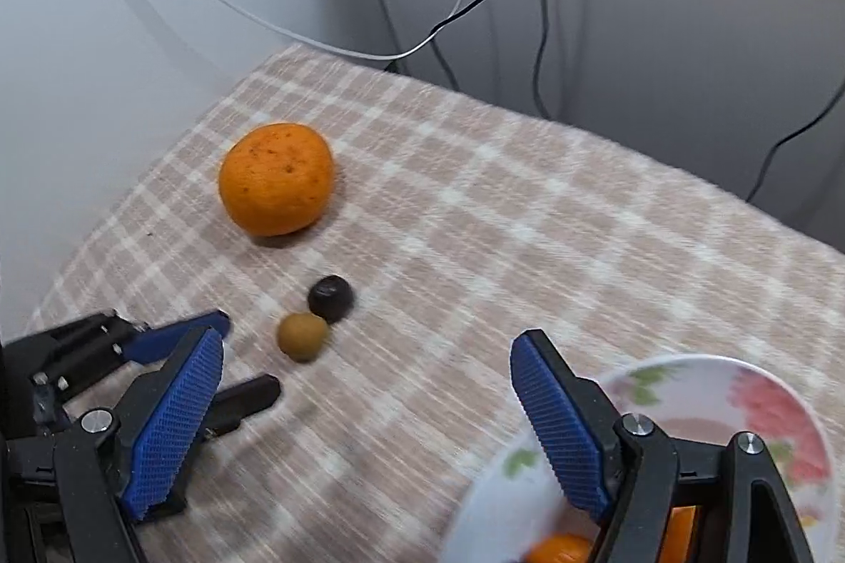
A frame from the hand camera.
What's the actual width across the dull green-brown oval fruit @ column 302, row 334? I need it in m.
Maybe 0.025 m.
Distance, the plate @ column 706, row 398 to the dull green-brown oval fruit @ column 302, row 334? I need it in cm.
Somewhere around 19.0 cm.
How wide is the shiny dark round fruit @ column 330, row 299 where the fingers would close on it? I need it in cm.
Just about 2.3 cm.
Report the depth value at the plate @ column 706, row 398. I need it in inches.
It's about 4.9 in away.
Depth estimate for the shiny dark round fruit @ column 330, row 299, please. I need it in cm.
Roughly 22.1 cm.
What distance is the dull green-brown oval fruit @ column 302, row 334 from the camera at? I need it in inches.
Roughly 8.3 in.
